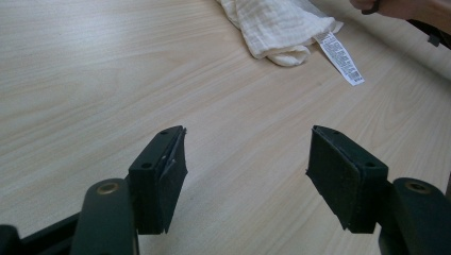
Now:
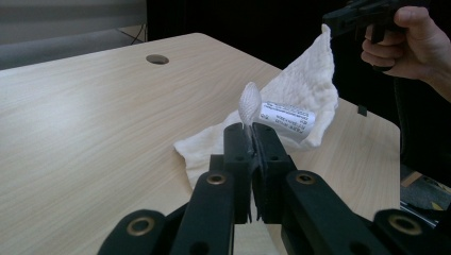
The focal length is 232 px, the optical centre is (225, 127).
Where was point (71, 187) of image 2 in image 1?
[97, 9]
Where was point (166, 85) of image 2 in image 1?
out of view
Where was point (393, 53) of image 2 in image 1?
out of view
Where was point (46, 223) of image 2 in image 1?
[67, 30]
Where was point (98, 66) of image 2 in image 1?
out of view
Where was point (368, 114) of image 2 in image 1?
[440, 46]
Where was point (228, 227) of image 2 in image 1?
on the gripper
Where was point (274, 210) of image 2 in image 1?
on the gripper
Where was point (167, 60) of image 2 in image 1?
out of view
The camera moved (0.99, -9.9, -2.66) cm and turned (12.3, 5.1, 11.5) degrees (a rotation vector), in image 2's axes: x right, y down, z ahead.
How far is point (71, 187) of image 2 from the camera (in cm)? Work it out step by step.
Match in image 1: (97, 9)
Lens distortion: small
Without the rotation = (97, 9) rotated by (-12.3, -5.1, -11.5) degrees = (63, 90)
Parallax in y = 90 - 187 = -97 px
Pixels from centre = 90 - 127 = -37 px
Depth = (focal length * move down - pixels from centre * move ahead) / parallax = (232 * (-9.9) - (-37) * (-2.66)) / (-97) = (-2296.8 - 98.42) / (-97) = -2395.22 / (-97) = 24.7 cm
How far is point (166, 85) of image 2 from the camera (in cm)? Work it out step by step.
Match in image 1: out of view, so can't triangulate
Estimated depth ~ 43.8 cm
